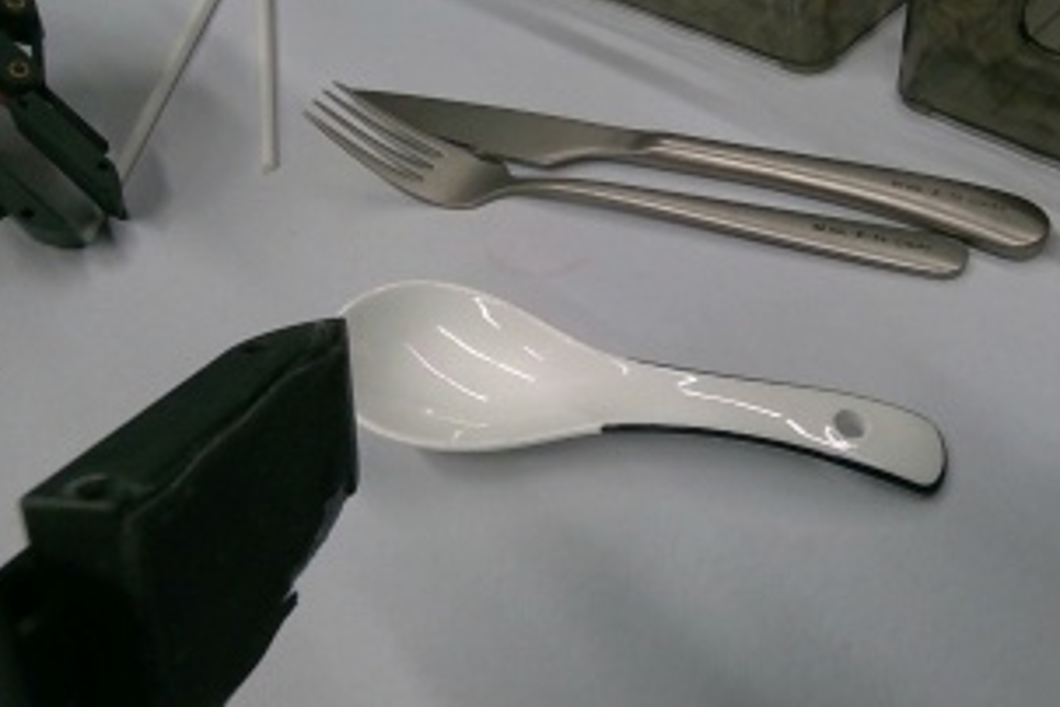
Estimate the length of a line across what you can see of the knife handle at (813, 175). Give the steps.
Actual size ≈ 10.9 cm
Endpoints: (651, 135), (1045, 234)
Size in the image = √((1045 − 651)² + (234 − 135)²) = 406 px
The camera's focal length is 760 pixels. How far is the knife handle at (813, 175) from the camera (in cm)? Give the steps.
Depth = focal length × actual size / size in the image = 760 × 10.9 / 406 = 20.4 cm
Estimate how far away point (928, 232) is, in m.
0.196
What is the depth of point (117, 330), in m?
0.218
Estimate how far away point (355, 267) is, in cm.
21.9
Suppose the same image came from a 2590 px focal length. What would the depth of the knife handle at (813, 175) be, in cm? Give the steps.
Depth = focal length × actual size / size in the image = 2590 × 10.9 / 406 = 69.5 cm
